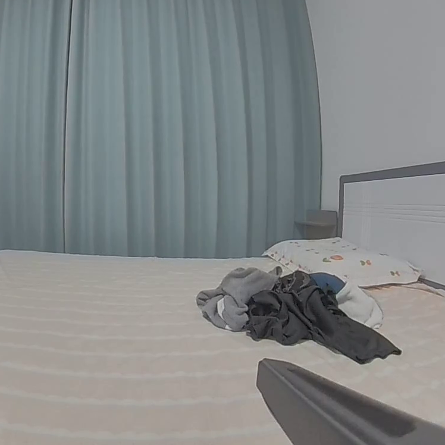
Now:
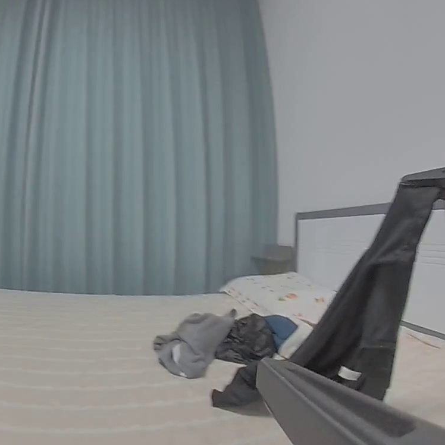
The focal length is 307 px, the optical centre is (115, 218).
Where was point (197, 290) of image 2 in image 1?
[239, 252]
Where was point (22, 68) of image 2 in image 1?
[57, 35]
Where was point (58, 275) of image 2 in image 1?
[99, 238]
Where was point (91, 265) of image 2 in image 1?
[133, 228]
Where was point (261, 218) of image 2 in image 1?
[304, 181]
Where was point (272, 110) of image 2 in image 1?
[315, 69]
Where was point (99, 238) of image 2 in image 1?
[139, 201]
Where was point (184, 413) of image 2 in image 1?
[229, 362]
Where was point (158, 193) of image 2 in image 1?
[199, 155]
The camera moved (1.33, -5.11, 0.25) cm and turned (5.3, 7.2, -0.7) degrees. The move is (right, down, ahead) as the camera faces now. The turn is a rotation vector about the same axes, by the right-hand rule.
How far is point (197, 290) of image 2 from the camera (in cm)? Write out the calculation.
In image 1: (239, 252)
Lens distortion: too large to triangulate
Estimated depth ≈ 191.6 cm
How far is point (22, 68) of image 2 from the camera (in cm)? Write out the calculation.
In image 1: (57, 35)
Lens distortion: too large to triangulate
Estimated depth ≈ 203.0 cm
